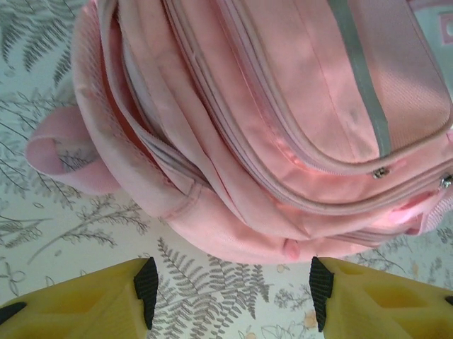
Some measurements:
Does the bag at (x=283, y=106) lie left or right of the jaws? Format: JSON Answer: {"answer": "right"}
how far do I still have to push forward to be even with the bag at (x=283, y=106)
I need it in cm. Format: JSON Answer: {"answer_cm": 8.6}
